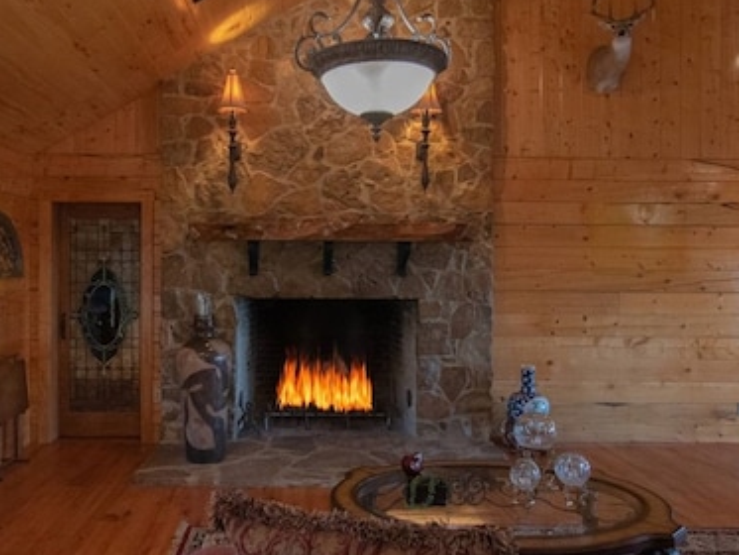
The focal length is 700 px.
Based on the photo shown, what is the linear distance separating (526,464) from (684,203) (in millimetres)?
3683

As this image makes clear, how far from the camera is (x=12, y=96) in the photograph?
13.1ft

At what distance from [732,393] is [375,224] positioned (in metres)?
3.27

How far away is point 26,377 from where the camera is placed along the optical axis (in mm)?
5136

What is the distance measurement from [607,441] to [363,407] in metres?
1.94

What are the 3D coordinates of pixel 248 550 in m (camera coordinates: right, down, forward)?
(-0.25, 0.56, 1.46)

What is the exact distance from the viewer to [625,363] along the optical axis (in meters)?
5.86

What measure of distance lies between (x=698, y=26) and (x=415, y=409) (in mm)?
3795

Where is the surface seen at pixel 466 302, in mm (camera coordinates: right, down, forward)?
(738, 188, 5534)

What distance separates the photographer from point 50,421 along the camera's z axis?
17.7 ft

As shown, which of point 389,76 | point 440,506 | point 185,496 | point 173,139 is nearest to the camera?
point 389,76

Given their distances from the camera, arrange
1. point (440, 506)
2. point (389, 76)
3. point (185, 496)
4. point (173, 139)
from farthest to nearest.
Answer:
1. point (173, 139)
2. point (185, 496)
3. point (440, 506)
4. point (389, 76)

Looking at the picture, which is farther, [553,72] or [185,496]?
[553,72]

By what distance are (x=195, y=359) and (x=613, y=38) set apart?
3.94 metres

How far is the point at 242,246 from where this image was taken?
5351mm

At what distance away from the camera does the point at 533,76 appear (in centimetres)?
569

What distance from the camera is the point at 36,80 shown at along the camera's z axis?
3.95 metres

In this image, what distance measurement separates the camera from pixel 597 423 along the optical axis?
5.83 metres

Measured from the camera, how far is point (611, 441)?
5.81 metres

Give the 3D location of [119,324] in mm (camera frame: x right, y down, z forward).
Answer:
(-2000, 372, 5500)

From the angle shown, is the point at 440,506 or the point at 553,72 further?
the point at 553,72

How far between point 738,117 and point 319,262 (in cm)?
355

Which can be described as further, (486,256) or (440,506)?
(486,256)
